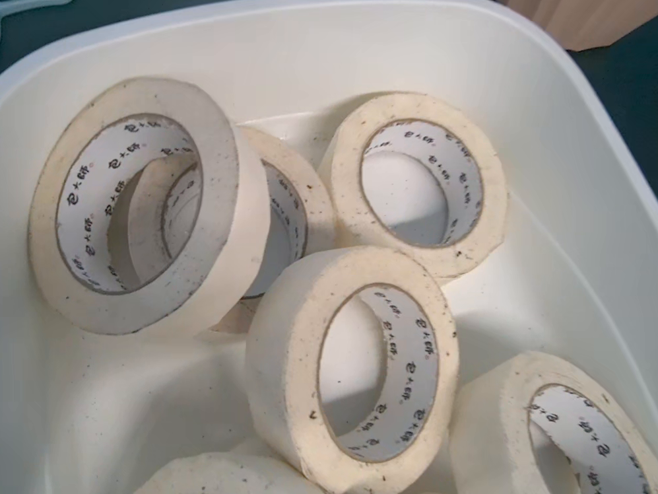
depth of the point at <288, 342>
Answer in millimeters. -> 188 mm
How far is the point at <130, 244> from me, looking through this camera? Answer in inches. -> 8.4 in
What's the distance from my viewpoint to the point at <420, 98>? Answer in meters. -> 0.284 m
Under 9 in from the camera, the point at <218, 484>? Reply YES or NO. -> YES
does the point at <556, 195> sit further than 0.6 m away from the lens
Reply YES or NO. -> NO
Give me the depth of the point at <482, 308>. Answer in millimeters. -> 305 mm
